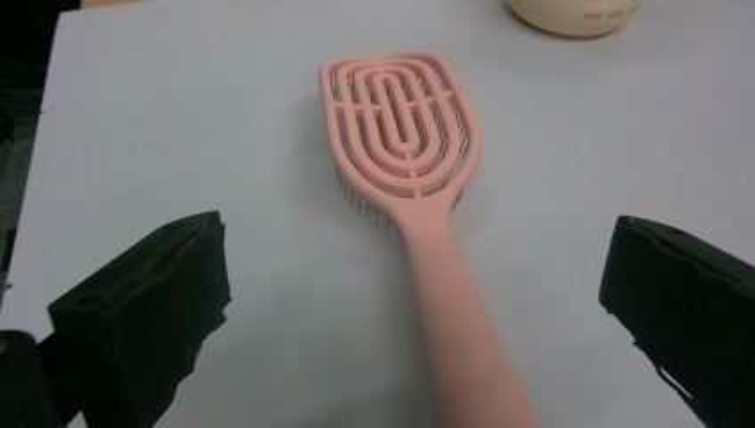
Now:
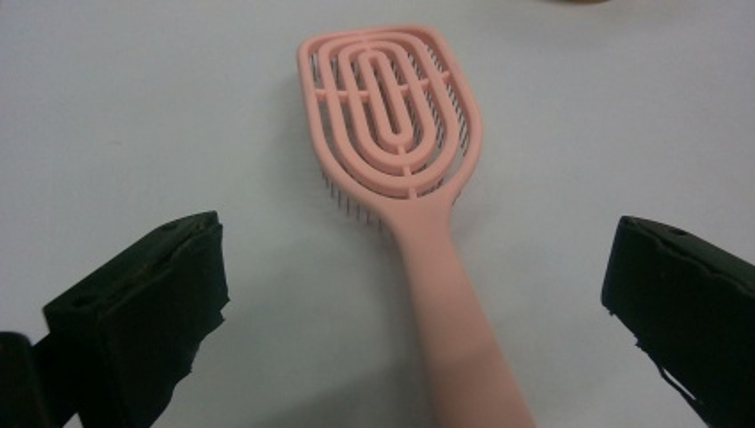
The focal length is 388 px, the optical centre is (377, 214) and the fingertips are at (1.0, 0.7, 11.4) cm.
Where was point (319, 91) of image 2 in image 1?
[338, 105]
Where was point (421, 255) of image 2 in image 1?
[424, 246]
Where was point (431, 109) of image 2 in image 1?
[436, 123]
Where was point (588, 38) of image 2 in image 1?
[582, 69]
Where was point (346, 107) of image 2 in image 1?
[360, 119]
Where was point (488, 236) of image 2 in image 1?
[486, 237]
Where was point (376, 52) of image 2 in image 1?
[388, 74]
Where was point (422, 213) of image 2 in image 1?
[426, 210]
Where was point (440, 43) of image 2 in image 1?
[445, 67]
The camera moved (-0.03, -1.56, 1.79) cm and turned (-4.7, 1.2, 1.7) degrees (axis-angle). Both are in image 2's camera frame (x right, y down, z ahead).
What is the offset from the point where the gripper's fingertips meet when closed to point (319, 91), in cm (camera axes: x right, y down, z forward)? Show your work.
In image 1: (338, 105)
Lens distortion: small
Without the rotation = (338, 105) rotated by (4.7, -1.2, -1.7) degrees = (325, 71)
Parallax in y = 71 - 91 = -20 px
Pixels from centre = 71 - 214 = -143 px
Depth = (focal length * move down - pixels from centre * move ahead) / parallax = (388 * (-1.56) - (-143) * 1.79) / (-20) = (-605.28 - (-255.97)) / (-20) = -349.31 / (-20) = 17.5 cm
Right of the camera = (x - centre x) * depth / focal length = (319 - 377) * 17.5 / 388 = -2.6 cm
Down from the camera = (y - centre y) * depth / focal length = (91 - 214) * 17.5 / 388 = -5.5 cm
Offset = (right, down, depth) - fingertips = (-2.6, -5.5, 17.5) - (1.0, 0.7, 11.4) = (-3.6, -6.2, 6.1) cm
Would the fingertips close on that exact spot? no
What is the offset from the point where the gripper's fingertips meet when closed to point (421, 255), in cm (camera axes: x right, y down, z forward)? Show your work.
In image 1: (424, 246)
Lens distortion: small
Without the rotation = (424, 246) rotated by (4.7, -1.2, -1.7) degrees = (416, 213)
Parallax in y = 213 - 255 = -42 px
Pixels from centre = 213 - 214 = -1 px
Depth = (focal length * move down - pixels from centre * move ahead) / parallax = (388 * (-1.56) - (-1) * 1.79) / (-42) = (-605.28 - (-1.79)) / (-42) = -603.49 / (-42) = 14.4 cm
Right of the camera = (x - centre x) * depth / focal length = (421 - 377) * 14.4 / 388 = 1.6 cm
Down from the camera = (y - centre y) * depth / focal length = (255 - 214) * 14.4 / 388 = 1.5 cm
Offset = (right, down, depth) - fingertips = (1.6, 1.5, 14.4) - (1.0, 0.7, 11.4) = (0.6, 0.8, 3.0) cm
Would the fingertips close on that exact spot? no
